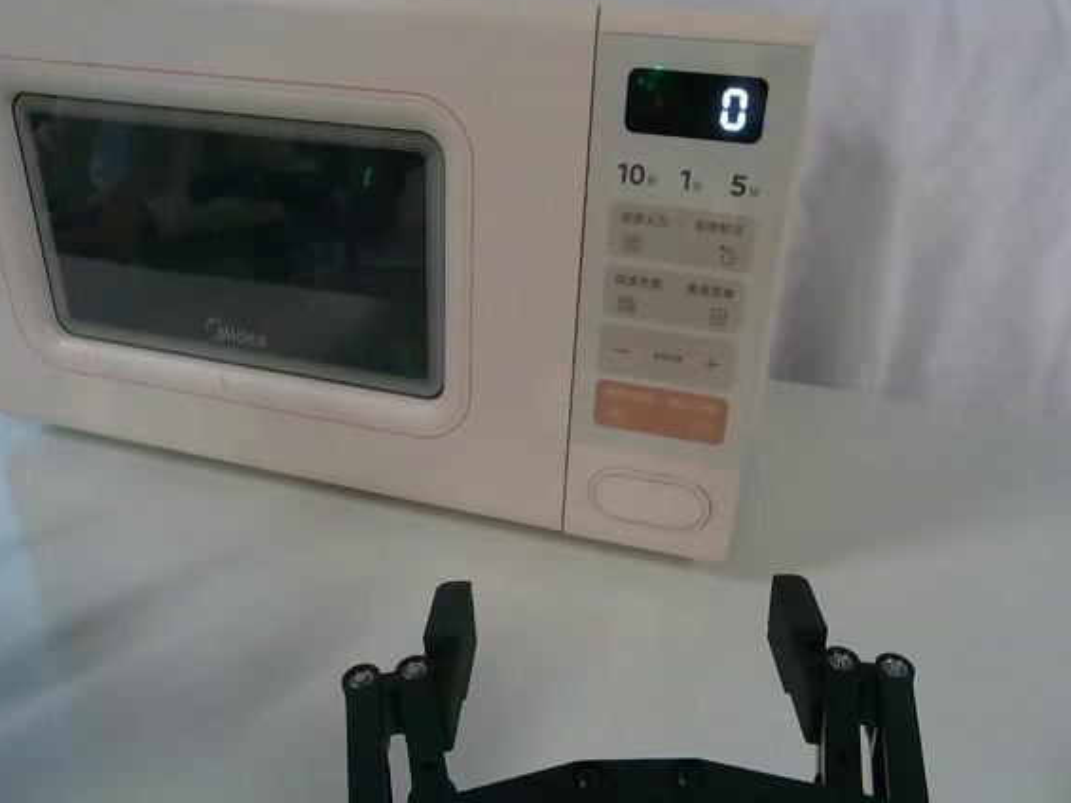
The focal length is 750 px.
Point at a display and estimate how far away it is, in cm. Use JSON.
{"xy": [670, 103], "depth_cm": 28.5}
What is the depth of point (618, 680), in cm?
30.5
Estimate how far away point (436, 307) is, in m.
0.35
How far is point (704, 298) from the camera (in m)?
0.31
